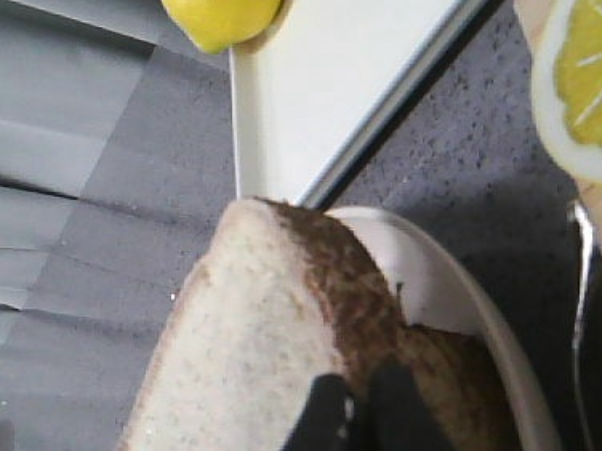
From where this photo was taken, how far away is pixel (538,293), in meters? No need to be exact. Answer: 0.18 m
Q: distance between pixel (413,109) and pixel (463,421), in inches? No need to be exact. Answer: 5 in
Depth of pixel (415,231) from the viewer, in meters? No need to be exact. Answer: 0.19 m
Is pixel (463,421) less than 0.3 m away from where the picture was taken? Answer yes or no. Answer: Yes
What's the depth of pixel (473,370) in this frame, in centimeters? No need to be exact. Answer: 17 cm
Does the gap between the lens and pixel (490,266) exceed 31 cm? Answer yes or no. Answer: No
